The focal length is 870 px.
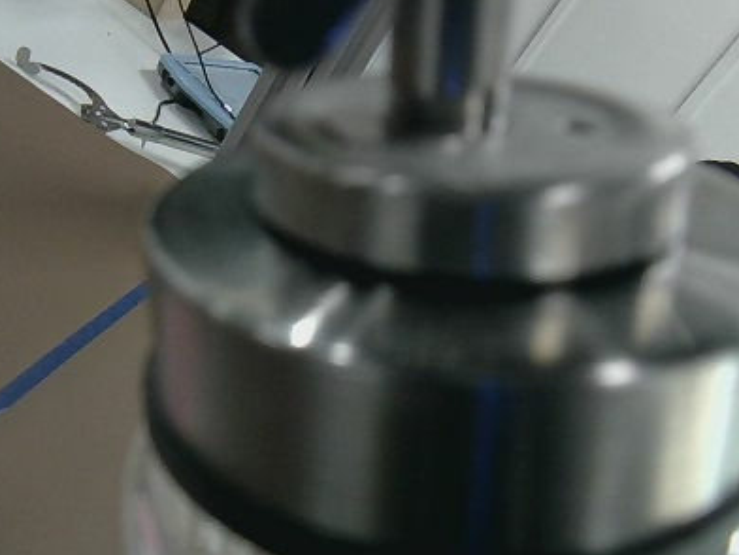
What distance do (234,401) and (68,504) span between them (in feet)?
0.501

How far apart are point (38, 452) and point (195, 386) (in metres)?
0.148

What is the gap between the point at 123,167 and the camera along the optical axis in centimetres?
66.2

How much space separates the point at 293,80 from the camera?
607 millimetres

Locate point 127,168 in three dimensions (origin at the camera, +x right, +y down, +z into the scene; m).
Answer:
(-0.185, -0.083, 0.663)

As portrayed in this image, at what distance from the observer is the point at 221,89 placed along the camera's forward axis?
1108 mm

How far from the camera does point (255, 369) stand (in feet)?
0.911

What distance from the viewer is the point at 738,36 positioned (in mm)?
2316

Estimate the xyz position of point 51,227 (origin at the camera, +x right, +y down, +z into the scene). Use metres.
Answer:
(-0.203, -0.032, 0.549)

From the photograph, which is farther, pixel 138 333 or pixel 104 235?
pixel 104 235

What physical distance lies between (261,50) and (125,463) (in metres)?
0.276

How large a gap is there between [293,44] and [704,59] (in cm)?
237.8

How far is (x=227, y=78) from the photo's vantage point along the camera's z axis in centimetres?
115.0

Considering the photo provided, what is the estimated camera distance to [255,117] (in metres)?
0.619

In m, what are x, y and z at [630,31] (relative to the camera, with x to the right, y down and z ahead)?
(0.685, -0.646, 2.382)

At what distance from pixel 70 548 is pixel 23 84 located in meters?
0.437

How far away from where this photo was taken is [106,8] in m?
1.216

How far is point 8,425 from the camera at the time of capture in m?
0.403

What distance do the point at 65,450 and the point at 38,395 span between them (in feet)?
0.117
